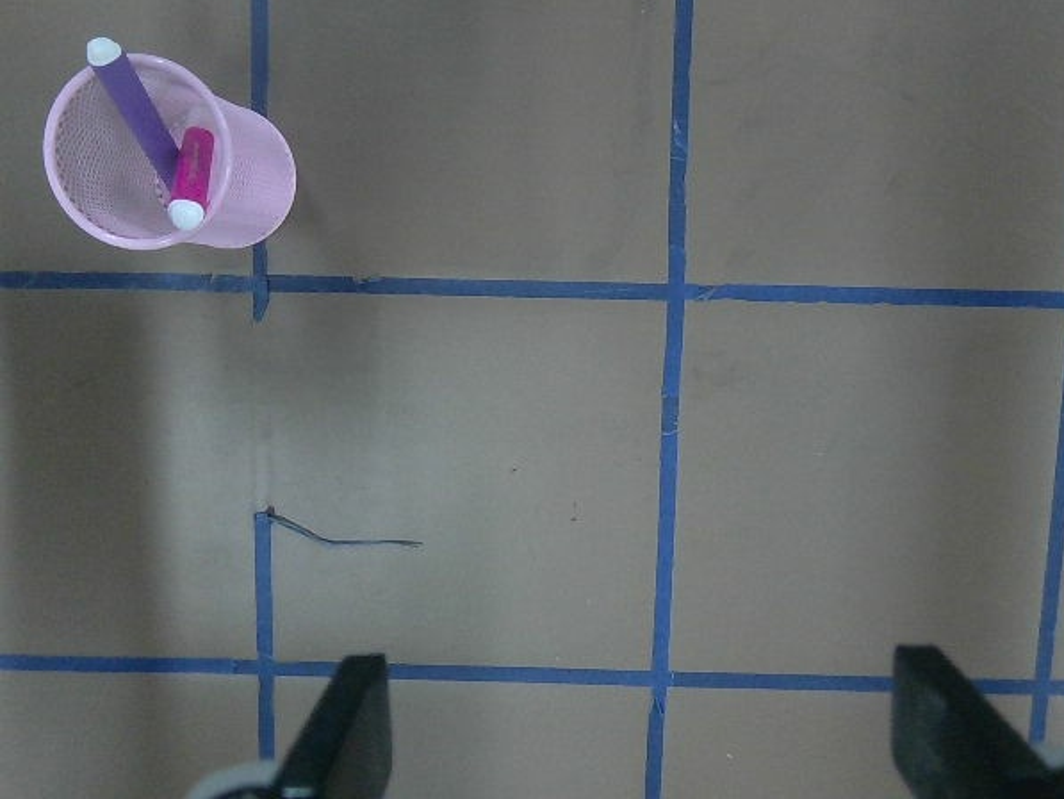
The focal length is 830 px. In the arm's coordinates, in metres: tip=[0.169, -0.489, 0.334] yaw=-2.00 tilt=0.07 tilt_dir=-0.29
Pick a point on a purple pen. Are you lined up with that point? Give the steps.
Purple pen: at (109, 59)
Going straight down, the gripper lands at: (601, 442)
Gap right in the image ≈ -0.213 m
Gap up in the image ≈ 0.189 m
Image right, in the arm's axes = (cos(yaw), sin(yaw)) = (cos(-2.00), sin(-2.00)) = (-0.416, -0.909)
Image up, in the arm's axes = (-sin(yaw), cos(yaw)) = (0.909, -0.416)
Move = gap right × image right + gap up × image up = -0.213 × (-0.416, -0.909) + 0.189 × (0.909, -0.416) = (0.260, 0.115) m
Target = tip + move = (0.169, -0.489) + (0.260, 0.115) = (0.429, -0.374) m
Distance to move = √(0.260² + 0.115²) = 0.284 m
Lined up (within 0.02 m)? 0.284 ≥ 0.02, so no
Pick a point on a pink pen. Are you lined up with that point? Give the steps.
Pink pen: at (196, 156)
Going straight down, the gripper lands at: (601, 442)
Gap right in the image ≈ -0.196 m
Gap up in the image ≈ 0.155 m
Image right, in the arm's axes = (cos(yaw), sin(yaw)) = (cos(-2.00), sin(-2.00)) = (-0.416, -0.909)
Image up, in the arm's axes = (-sin(yaw), cos(yaw)) = (0.909, -0.416)
Move = gap right × image right + gap up × image up = -0.196 × (-0.416, -0.909) + 0.155 × (0.909, -0.416) = (0.222, 0.114) m
Target = tip + move = (0.169, -0.489) + (0.222, 0.114) = (0.391, -0.375) m
Distance to move = √(0.222² + 0.114²) = 0.250 m
Lined up (within 0.02 m)? 0.250 ≥ 0.02, so no
